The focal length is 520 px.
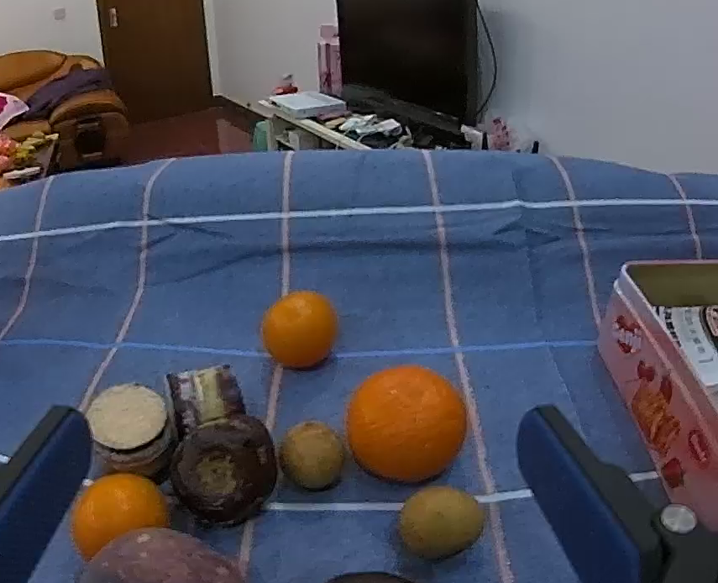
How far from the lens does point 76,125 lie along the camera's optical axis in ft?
8.846

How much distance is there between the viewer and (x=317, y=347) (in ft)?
0.801

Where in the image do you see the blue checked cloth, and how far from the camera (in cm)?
[233, 245], 29.9 cm

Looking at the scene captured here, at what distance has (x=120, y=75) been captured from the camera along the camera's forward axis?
3.637 m

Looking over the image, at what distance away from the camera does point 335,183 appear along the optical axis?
312mm

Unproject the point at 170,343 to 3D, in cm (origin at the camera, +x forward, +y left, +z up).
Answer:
(26.3, 10.1, -2.9)

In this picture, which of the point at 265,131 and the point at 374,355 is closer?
the point at 374,355

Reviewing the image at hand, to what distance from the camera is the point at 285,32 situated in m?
2.753

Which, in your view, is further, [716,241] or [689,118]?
[689,118]

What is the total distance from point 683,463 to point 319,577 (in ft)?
0.477

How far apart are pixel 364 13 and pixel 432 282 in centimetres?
181.4

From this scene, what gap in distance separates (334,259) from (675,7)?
3.913 feet

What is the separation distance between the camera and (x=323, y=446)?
18.6 cm

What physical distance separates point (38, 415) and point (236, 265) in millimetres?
143

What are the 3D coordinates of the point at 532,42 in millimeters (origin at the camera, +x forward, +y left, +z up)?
(1355, -541, 732)

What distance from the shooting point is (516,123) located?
1.525 metres

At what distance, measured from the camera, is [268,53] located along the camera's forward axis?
3080 mm

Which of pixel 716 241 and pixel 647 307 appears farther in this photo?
pixel 716 241
